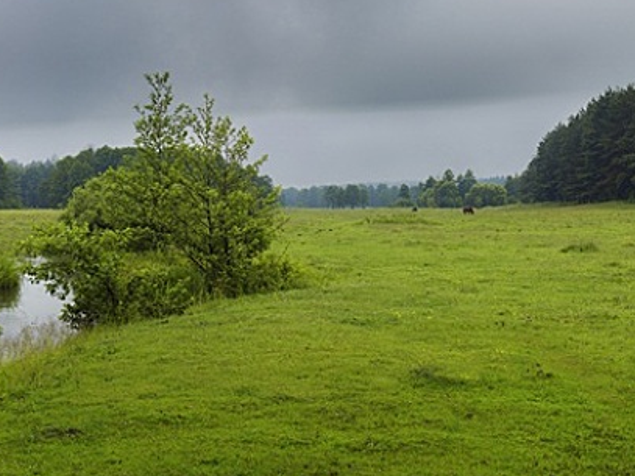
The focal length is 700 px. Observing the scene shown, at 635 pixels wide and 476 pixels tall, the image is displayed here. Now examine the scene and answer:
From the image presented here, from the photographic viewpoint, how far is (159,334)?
16.0 metres

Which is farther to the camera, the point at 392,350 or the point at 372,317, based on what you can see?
the point at 372,317

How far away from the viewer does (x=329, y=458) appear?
854cm

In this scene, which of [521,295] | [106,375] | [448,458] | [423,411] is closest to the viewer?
[448,458]

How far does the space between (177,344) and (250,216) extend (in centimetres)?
961

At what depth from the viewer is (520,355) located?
13.4 meters

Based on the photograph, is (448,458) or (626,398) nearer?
(448,458)

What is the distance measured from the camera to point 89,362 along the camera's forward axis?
44.2 feet

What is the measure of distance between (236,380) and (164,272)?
931 centimetres

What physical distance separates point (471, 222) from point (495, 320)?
152ft

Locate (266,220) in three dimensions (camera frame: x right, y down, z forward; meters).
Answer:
(-1.73, -0.57, 23.48)

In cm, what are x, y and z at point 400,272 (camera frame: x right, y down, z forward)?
(309, 130, 2670)

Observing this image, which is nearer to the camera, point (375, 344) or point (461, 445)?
point (461, 445)

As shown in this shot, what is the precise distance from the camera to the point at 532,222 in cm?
5965

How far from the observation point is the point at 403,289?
71.5 ft

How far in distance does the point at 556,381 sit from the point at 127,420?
22.6ft

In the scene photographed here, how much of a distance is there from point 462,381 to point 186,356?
17.5 feet

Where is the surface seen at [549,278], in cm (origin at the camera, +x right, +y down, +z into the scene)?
(762, 134, 2375)

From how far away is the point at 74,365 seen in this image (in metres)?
13.3

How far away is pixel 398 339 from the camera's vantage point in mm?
14844

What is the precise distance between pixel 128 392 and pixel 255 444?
3195 millimetres

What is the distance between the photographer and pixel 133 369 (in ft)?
41.7

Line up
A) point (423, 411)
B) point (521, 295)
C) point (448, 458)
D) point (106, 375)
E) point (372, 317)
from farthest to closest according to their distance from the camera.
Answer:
1. point (521, 295)
2. point (372, 317)
3. point (106, 375)
4. point (423, 411)
5. point (448, 458)
